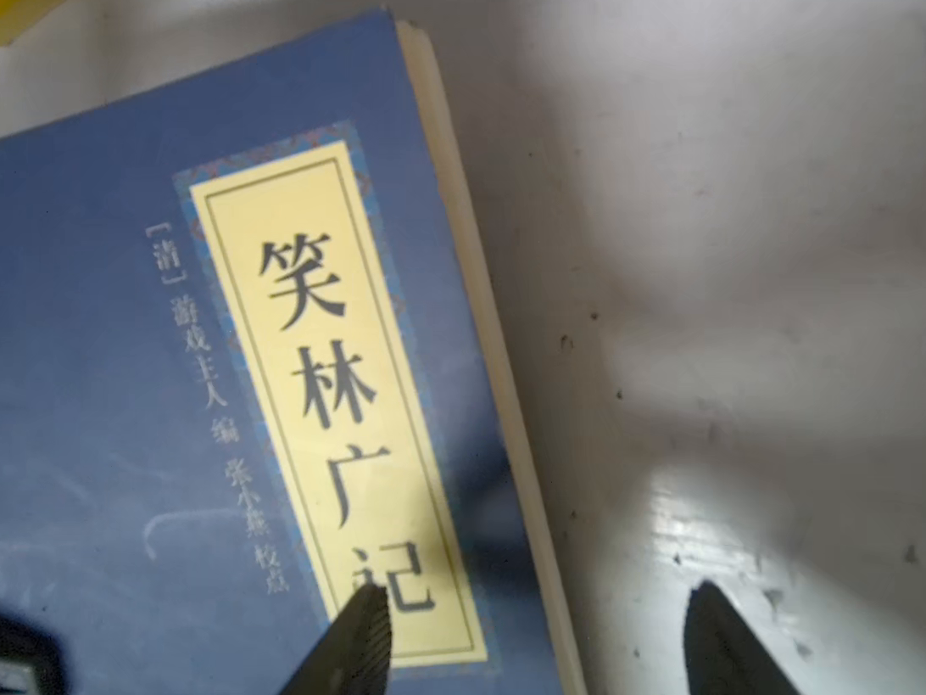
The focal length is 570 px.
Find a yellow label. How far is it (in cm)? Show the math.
Location: (284, 214)
Edges: (266, 163), (418, 664)
Apparent span = sqrt((418 - 266)^2 + (664 - 163)^2) = 524 px
Actual span ≈ 9.0 cm
Distance = focal length * actual span / apparent span = 570 * 9.0 / 524 = 9.8 cm
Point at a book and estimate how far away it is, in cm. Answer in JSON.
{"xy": [154, 316], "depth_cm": 10.5}
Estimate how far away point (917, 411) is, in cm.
9.2
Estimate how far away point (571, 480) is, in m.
0.129
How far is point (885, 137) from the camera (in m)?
0.090
